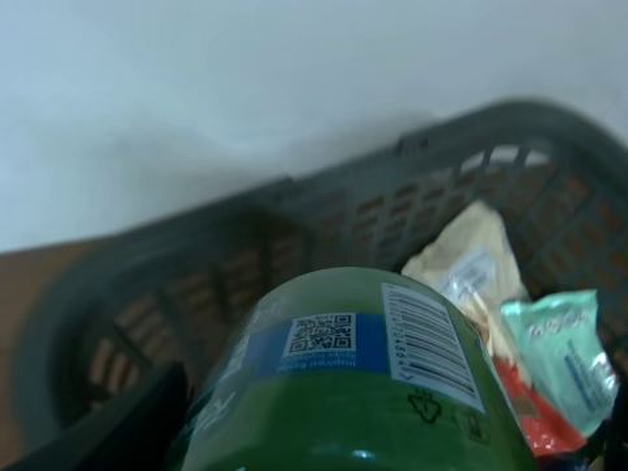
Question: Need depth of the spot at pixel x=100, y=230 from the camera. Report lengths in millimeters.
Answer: approx. 564 mm

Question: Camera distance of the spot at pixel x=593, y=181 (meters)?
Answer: approx. 0.341 m

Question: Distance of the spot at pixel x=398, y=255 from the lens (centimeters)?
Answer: approx. 40.5 cm

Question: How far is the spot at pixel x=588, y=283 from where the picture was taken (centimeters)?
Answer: approx. 37.4 cm

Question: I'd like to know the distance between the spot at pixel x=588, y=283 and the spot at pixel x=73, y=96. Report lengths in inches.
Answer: approx. 20.0 in

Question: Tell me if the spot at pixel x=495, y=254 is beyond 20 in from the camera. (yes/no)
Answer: no

